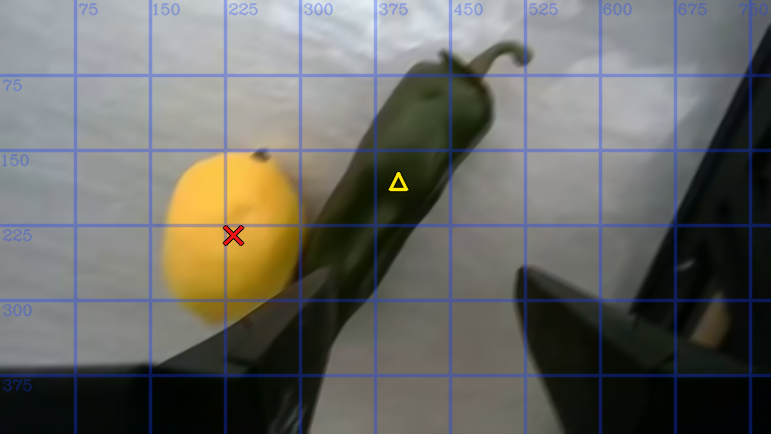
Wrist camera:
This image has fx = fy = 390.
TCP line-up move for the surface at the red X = left by 0.064 metres; up by 0.005 metres
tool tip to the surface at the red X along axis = 0.025 metres
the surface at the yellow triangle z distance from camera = 0.135 metres
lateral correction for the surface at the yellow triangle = left by 0.009 metres
